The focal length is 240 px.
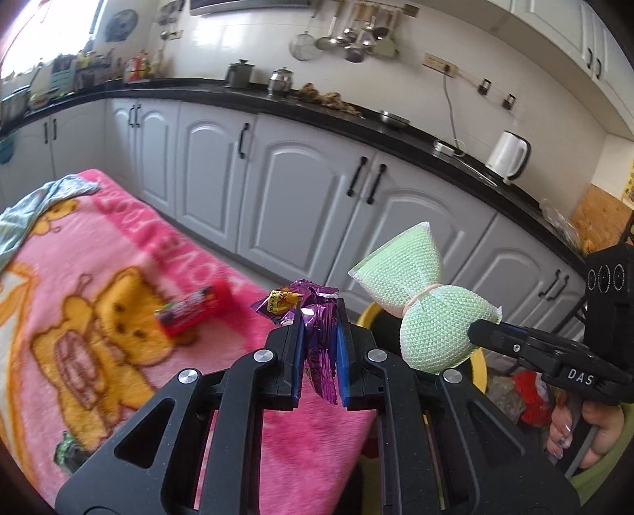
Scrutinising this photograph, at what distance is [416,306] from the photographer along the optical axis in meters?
0.17

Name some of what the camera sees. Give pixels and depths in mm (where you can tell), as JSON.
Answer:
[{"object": "pink blanket", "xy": [99, 301]}, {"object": "crumpled purple foil wrapper", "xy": [317, 313], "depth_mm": 115}, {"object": "small dark wrapper", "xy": [65, 451]}, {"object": "red snack tube", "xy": [194, 311], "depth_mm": 227}]

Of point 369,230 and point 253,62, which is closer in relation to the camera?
point 369,230

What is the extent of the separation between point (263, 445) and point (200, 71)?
1863 millimetres

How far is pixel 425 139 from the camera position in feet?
3.19

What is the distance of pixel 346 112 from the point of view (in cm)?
94.1

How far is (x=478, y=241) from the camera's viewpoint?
62.8 cm

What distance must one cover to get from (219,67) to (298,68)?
0.56 meters

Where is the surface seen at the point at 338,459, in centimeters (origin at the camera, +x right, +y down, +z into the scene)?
(2.0, 18.8, 16.1)

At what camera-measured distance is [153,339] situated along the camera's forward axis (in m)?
0.20

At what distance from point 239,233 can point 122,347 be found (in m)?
0.81

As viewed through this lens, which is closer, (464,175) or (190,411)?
(190,411)

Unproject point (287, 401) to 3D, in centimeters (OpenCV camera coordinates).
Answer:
(-0.9, 4.7, 6.6)

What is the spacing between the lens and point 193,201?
972mm

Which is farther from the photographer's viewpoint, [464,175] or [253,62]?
[253,62]

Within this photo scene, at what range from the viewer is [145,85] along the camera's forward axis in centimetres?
77.6

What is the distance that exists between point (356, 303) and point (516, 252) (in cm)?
62.1

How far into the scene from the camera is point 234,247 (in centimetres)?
101.4
